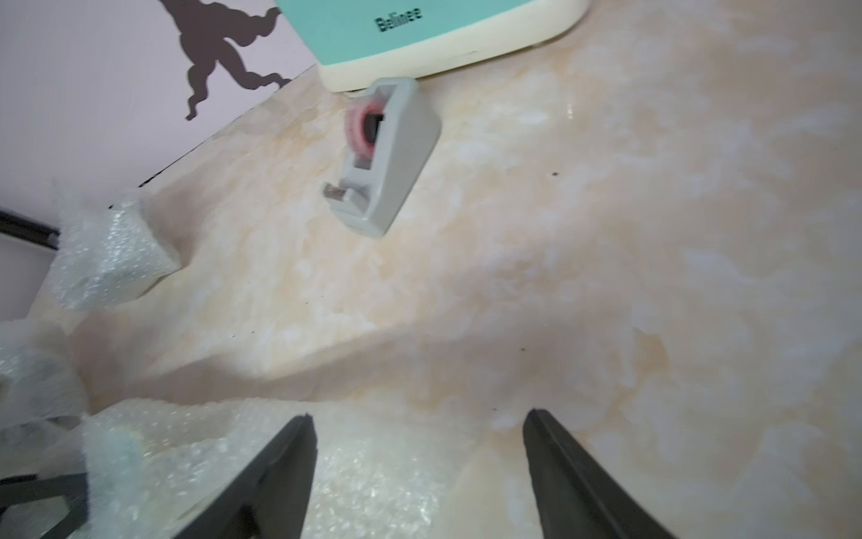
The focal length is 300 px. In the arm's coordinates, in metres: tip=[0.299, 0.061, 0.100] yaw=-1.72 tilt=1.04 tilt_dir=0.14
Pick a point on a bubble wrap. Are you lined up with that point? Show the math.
Bubble wrap: at (112, 261)
Spot straight below the gripper: (495, 436)
Offset right in the picture ≈ -0.375 m
Offset up in the picture ≈ 0.153 m
Picture right, in the arm's axes = (cos(yaw), sin(yaw)) = (cos(-1.72), sin(-1.72)) = (-0.149, -0.989)
Picture up, in the arm's axes = (-sin(yaw), cos(yaw)) = (0.989, -0.149)
Move = offset right · picture right + offset up · picture up = -0.375 · (-0.149, -0.989) + 0.153 · (0.989, -0.149) = (0.207, 0.348) m
Goal = tip + move = (0.299, 0.061) + (0.207, 0.348) = (0.506, 0.409) m
Length of the move = √(0.207² + 0.348²) = 0.405 m
Lined up (within 0.02 m)? 0.405 ≥ 0.02, so no
